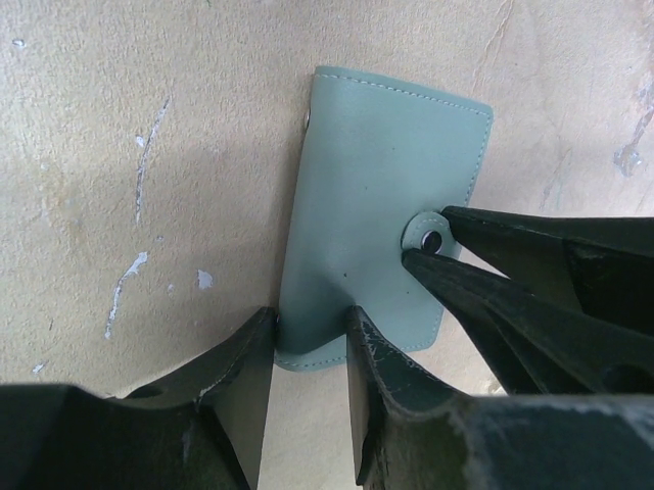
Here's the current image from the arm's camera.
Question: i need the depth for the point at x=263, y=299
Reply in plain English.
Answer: In camera coordinates, the point at x=263, y=299 has a depth of 149 mm.

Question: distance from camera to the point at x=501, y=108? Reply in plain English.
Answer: The point at x=501, y=108 has a depth from the camera of 179 mm.

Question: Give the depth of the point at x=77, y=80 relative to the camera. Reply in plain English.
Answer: The camera is separated from the point at x=77, y=80 by 98 mm.

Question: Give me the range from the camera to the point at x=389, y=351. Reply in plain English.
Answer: Relative to the camera, the point at x=389, y=351 sits at a depth of 97 mm.

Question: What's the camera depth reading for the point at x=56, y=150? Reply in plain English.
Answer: Measured from the camera, the point at x=56, y=150 is 101 mm away.

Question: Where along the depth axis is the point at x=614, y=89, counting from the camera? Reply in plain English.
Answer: From where the picture was taken, the point at x=614, y=89 is about 219 mm away.

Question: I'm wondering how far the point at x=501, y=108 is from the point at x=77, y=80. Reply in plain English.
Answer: The point at x=77, y=80 and the point at x=501, y=108 sit about 163 mm from each other.

